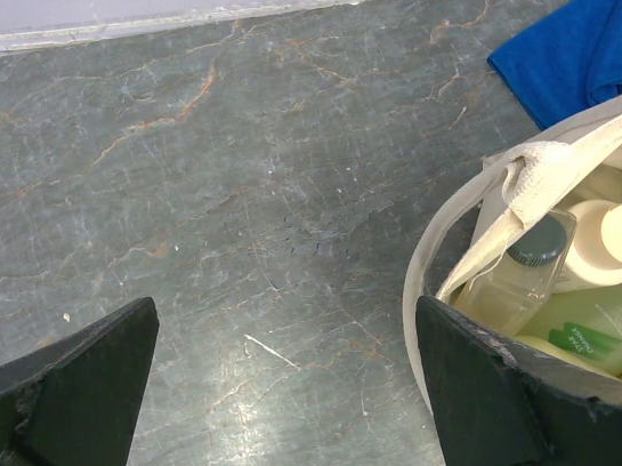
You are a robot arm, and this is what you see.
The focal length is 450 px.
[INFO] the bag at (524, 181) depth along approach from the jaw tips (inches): 2.7
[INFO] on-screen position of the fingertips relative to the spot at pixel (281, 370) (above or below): above
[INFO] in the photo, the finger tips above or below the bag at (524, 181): below
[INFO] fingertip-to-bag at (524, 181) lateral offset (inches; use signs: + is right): +4.3
